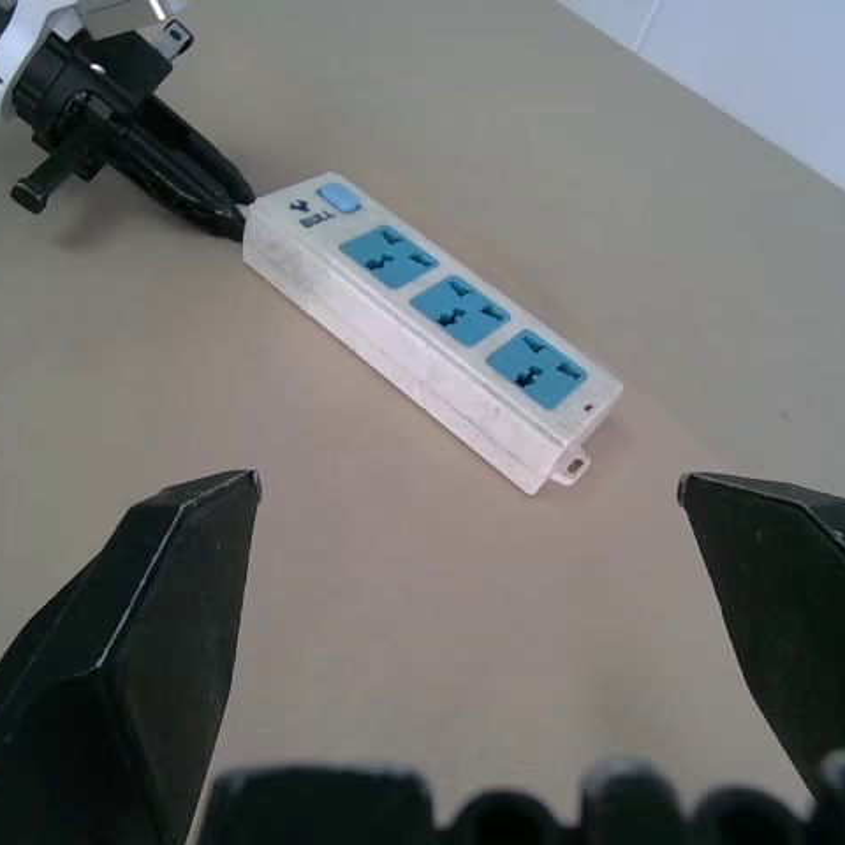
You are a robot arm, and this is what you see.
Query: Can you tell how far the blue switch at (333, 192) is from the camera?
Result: Roughly 33.7 centimetres
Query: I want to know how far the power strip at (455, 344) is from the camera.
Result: Roughly 29.0 centimetres
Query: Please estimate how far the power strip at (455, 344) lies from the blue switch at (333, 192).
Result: Roughly 10.8 centimetres
